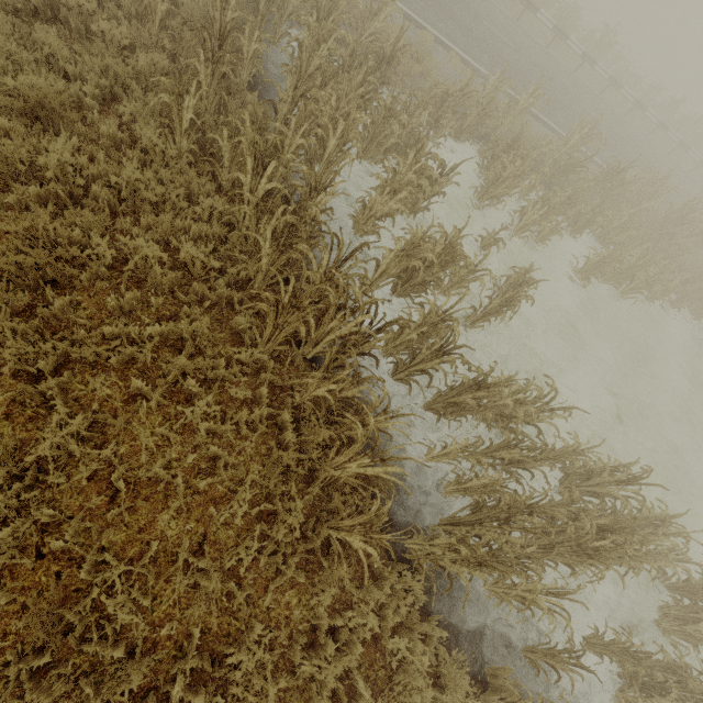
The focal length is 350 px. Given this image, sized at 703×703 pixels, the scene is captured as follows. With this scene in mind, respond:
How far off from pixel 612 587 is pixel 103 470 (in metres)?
9.29

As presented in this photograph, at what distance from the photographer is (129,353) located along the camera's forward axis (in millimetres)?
4301

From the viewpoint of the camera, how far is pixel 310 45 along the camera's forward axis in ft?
21.5

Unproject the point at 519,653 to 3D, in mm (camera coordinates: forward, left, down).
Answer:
(5387, -2567, 4621)

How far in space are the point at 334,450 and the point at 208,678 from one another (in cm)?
262

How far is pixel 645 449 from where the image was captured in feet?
32.2

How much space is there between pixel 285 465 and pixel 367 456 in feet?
3.88

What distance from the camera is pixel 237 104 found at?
6.05 meters

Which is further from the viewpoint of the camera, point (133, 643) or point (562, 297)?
point (562, 297)

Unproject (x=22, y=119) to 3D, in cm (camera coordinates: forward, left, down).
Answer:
(458, 428, -303)

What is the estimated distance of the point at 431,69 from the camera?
10.4m

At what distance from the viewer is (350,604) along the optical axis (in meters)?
4.51

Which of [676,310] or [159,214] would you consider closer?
[159,214]

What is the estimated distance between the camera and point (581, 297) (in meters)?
11.5

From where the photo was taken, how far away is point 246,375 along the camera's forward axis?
502 centimetres

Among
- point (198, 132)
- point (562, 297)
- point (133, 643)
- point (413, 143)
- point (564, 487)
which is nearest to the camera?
point (133, 643)

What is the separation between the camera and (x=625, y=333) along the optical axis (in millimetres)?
11875

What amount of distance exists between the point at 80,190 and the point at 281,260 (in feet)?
9.10

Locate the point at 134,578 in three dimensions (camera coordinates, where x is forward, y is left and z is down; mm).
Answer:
(3621, 2235, 2337)

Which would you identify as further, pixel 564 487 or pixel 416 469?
pixel 564 487

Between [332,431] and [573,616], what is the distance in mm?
5820

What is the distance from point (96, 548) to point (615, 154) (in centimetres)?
2129

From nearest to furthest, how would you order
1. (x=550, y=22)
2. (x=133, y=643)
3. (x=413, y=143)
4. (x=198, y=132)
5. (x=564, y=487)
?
(x=133, y=643)
(x=198, y=132)
(x=564, y=487)
(x=413, y=143)
(x=550, y=22)
